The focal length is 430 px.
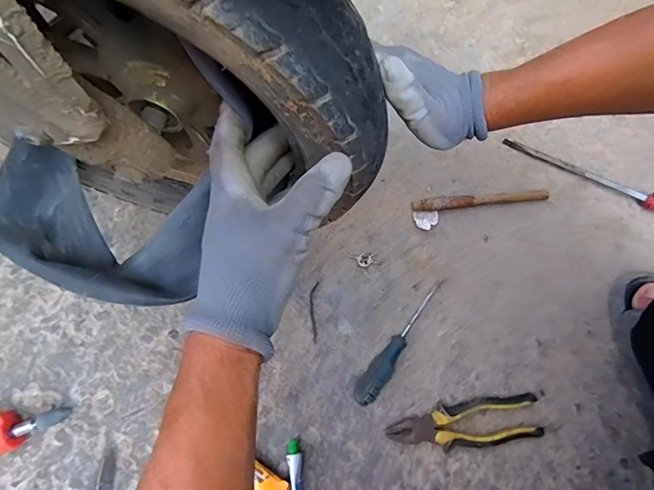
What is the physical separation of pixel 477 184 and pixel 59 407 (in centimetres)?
62.3

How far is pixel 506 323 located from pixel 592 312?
0.119 meters

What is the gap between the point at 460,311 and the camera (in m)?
0.568

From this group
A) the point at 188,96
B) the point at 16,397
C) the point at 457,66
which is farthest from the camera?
the point at 457,66

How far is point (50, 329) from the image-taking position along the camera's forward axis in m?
0.605

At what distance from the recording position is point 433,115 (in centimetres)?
32.1

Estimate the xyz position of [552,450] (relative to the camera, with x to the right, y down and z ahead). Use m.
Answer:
(0.284, 0.258, 0.520)

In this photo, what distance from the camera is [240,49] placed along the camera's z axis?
0.735 ft

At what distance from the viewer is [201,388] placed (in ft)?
0.794

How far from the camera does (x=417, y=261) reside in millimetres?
585

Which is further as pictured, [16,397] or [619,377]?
[16,397]

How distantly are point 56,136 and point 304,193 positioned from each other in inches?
5.68

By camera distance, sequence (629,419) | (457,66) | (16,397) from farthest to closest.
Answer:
(457,66)
(16,397)
(629,419)

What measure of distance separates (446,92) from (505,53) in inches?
16.80

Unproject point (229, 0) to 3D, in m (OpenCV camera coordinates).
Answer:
(-0.045, -0.116, 0.206)

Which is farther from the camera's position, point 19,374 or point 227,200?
point 19,374

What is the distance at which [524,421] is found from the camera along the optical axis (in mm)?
526

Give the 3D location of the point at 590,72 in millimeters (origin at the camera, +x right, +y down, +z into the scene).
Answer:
(192, -125, 292)

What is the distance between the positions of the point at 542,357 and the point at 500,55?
1.533 feet

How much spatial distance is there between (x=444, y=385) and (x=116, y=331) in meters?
0.434

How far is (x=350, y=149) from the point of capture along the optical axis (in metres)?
0.287

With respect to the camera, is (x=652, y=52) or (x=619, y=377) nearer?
(x=652, y=52)

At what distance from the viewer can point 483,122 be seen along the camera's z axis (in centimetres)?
34.4
